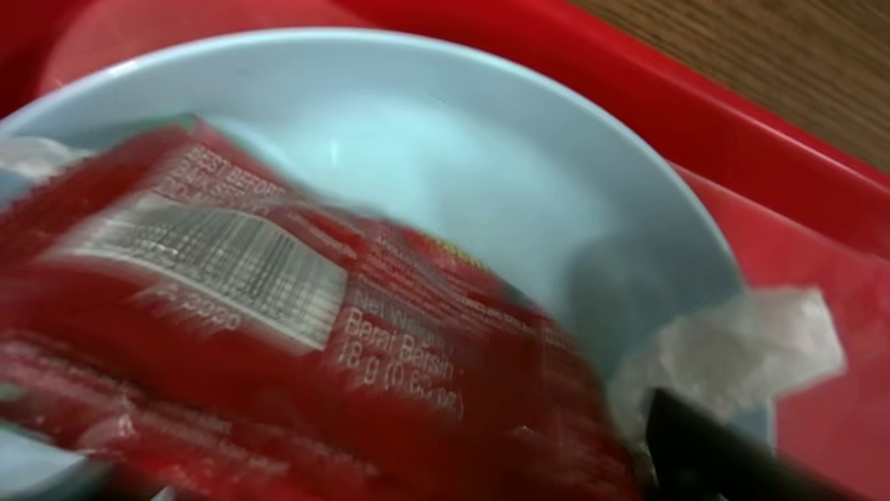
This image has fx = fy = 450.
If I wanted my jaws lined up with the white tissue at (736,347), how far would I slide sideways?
2.2 in right

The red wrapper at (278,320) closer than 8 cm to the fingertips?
yes

